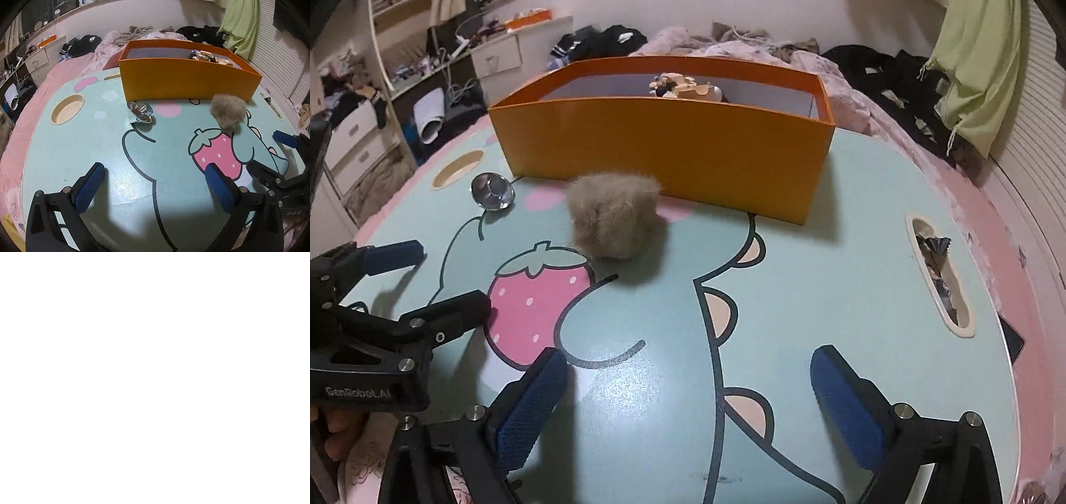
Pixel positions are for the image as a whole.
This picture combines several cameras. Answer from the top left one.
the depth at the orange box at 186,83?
about 15 centimeters
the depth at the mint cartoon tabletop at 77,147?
about 13 centimeters
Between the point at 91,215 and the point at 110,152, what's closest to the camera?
the point at 91,215
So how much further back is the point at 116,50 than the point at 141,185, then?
about 56 centimeters
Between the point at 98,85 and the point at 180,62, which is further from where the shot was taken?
the point at 98,85
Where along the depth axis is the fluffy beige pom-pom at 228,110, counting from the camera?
about 12 centimeters
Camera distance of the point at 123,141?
about 13 centimeters
